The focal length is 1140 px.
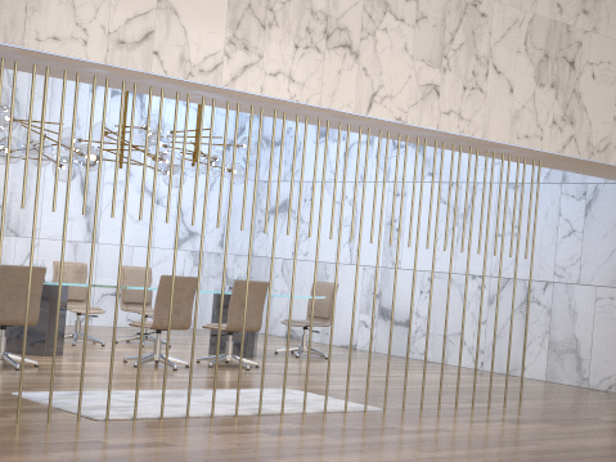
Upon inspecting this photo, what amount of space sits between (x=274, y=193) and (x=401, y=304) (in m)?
3.40

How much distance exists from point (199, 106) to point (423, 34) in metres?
4.59

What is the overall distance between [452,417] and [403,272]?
6.41 metres

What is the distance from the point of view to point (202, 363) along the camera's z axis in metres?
12.9

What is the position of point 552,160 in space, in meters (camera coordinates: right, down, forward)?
(2.49, -0.72, 11.83)

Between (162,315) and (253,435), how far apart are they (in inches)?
159

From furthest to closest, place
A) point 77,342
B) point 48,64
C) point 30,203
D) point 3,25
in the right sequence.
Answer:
point 30,203 → point 77,342 → point 48,64 → point 3,25

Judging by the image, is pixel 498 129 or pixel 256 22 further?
pixel 498 129

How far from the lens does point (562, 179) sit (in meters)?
14.6

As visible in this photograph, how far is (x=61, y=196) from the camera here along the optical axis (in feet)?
54.2

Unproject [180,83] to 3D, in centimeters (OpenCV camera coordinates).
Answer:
(-94, -109, 837)

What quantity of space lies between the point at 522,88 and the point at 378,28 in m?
1.94

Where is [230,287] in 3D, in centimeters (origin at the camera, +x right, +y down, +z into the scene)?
(-97, 71, 1425)

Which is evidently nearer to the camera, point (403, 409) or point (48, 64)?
point (48, 64)

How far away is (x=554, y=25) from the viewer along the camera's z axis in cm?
1105

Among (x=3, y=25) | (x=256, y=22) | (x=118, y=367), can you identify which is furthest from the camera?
(x=118, y=367)

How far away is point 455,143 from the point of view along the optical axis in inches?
432

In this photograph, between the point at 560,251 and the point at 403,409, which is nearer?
the point at 403,409

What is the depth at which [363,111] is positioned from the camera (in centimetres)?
939

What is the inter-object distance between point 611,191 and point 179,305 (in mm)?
5553

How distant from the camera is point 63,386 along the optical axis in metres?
9.82

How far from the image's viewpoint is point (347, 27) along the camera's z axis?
923 cm

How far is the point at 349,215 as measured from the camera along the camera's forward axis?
57.0 ft
